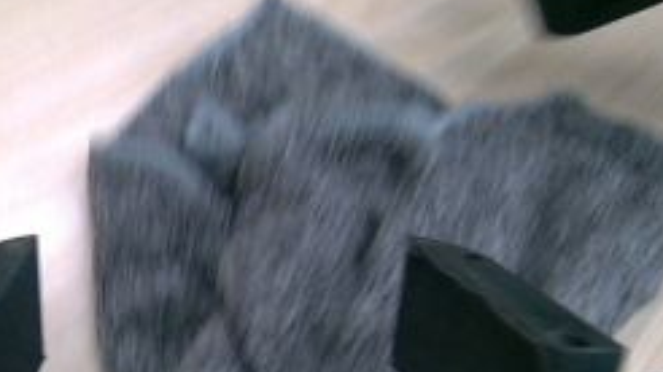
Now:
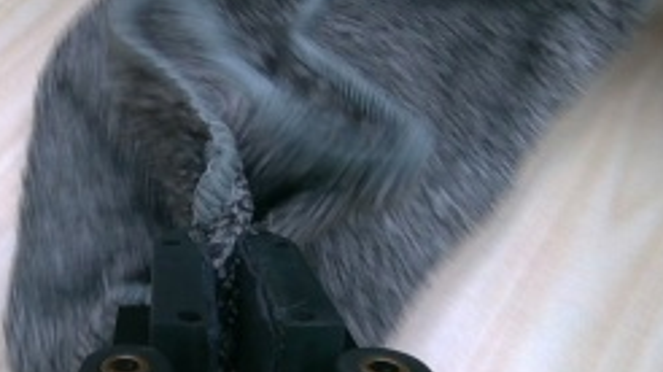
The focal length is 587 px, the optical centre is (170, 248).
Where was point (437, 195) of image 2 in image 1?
hidden
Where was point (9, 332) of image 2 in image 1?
[136, 353]
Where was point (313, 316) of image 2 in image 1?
on the gripper
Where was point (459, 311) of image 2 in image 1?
out of view
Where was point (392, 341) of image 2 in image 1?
out of view
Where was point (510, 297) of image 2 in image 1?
out of view
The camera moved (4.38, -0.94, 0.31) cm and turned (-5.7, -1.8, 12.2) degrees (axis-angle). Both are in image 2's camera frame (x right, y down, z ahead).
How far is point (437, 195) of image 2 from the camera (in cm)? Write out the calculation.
Match in image 1: hidden, so can't triangulate
Estimated depth ~ 17.0 cm
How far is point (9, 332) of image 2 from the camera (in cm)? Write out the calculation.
Match in image 1: (136, 353)
Lens distortion: small
Without the rotation = (136, 353) rotated by (5.7, 1.8, -12.2) degrees = (171, 297)
Disparity in x = 171 - 9 = 162 px
Pixels from centre = 171 - 170 = 1 px
Depth = (focal length * move right - pixels from centre * move ahead) / disparity = (587 * 4.38 - 1 * 0.31) / 162 = (2571.06 - 0.31) / 162 = 2570.75 / 162 = 15.9 cm
